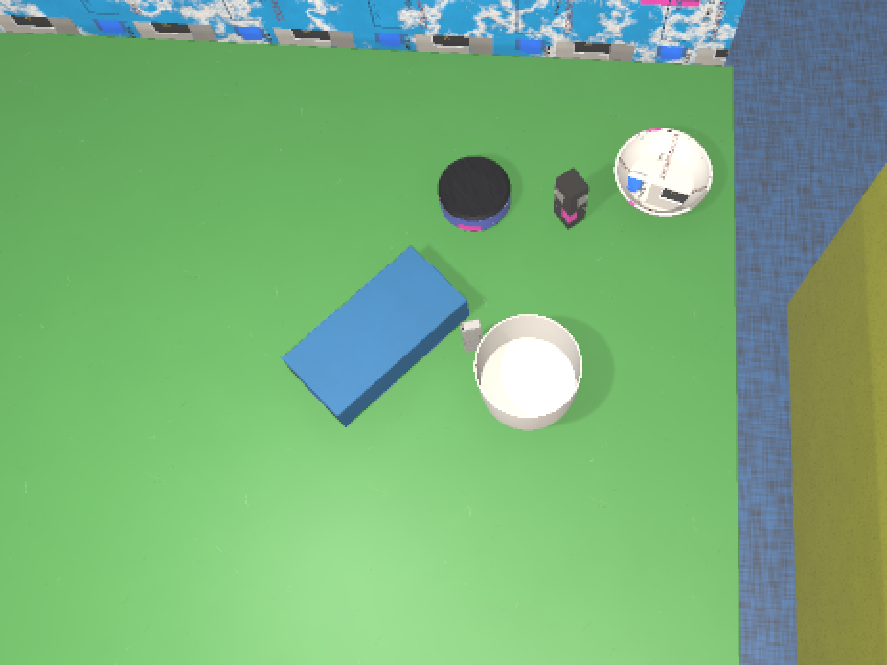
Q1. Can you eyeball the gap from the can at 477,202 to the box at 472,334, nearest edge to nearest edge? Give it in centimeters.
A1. 13.6

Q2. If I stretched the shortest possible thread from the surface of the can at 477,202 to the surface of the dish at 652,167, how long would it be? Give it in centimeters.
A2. 12.3

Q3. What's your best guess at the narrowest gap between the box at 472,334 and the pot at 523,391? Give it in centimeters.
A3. 0.8

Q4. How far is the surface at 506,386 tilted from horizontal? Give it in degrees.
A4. 0

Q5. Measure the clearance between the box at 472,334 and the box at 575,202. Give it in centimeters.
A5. 17.1

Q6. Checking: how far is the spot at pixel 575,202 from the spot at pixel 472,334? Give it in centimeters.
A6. 19.3

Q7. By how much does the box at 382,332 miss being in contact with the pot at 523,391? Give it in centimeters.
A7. 4.8

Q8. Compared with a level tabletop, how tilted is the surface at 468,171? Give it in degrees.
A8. 0

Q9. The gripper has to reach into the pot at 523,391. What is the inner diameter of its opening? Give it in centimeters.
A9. 11.2

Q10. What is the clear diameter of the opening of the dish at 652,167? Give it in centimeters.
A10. 10.9

